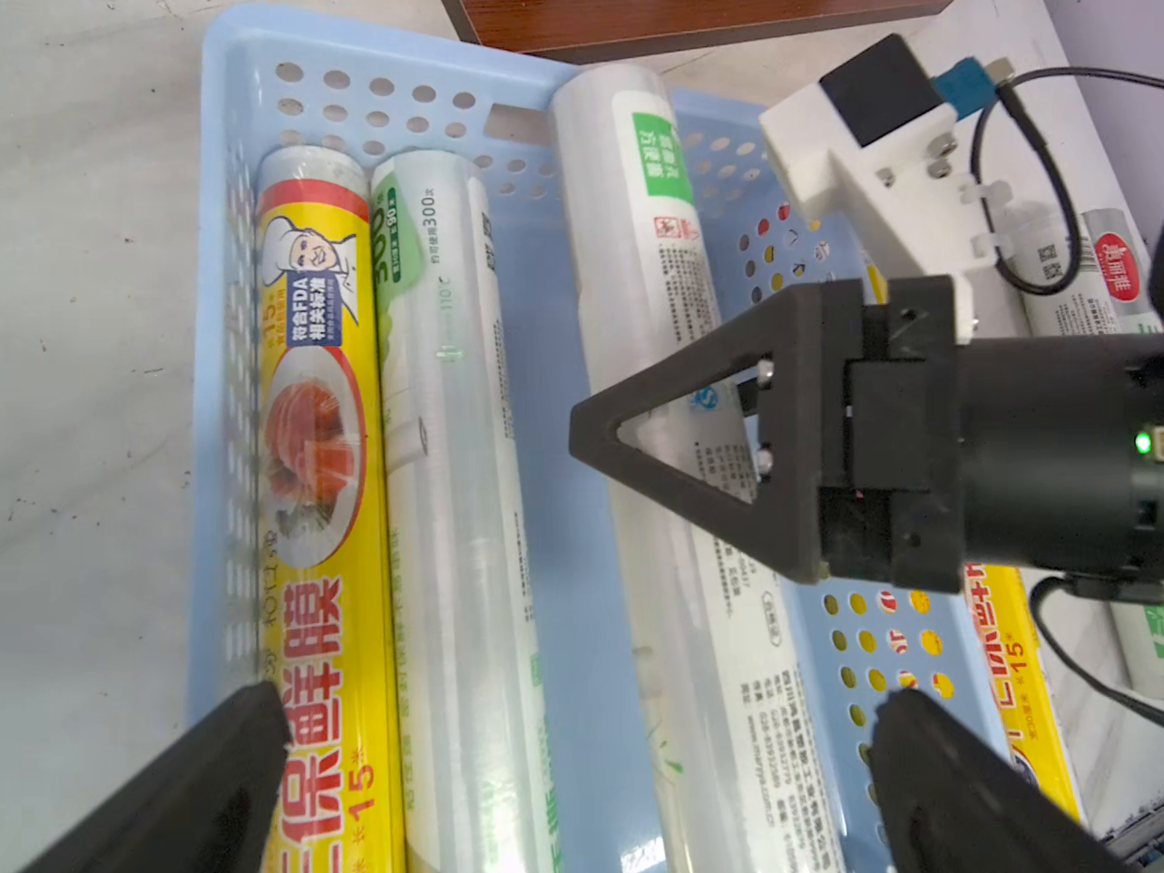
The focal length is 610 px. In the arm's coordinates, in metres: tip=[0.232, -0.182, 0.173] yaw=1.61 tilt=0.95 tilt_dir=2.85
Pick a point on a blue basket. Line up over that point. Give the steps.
Blue basket: at (375, 92)
Where the gripper would land: (440, 691)
Offset right in the picture ≈ -0.048 m
Offset up in the picture ≈ 0.182 m
Picture right, in the arm's axes = (cos(yaw), sin(yaw)) = (cos(1.61), sin(1.61)) = (-0.039, 0.999)
Picture up, in the arm's axes = (-sin(yaw), cos(yaw)) = (-0.999, -0.039)
Move = offset right · picture right + offset up · picture up = -0.048 · (-0.039, 0.999) + 0.182 · (-0.999, -0.039) = (-0.180, -0.055) m
New position = tip + move = (0.232, -0.182) + (-0.180, -0.055) = (0.052, -0.237) m
Distance to move = √((-0.180)² + (-0.055)²) = 0.188 m
Lined up to begin with (within 0.02 m)? 0.188 ≥ 0.02, so no
